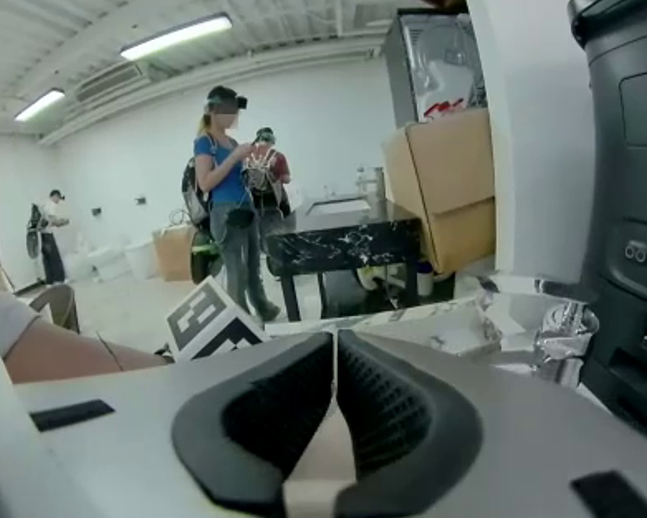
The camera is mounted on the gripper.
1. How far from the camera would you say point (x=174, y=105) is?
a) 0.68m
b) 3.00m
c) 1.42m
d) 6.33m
b
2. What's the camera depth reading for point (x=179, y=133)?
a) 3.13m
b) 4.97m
a
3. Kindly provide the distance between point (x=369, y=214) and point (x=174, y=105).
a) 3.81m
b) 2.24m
a
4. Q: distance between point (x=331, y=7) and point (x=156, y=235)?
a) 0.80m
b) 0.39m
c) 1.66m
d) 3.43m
d
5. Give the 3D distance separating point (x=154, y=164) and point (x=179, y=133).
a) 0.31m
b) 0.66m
b
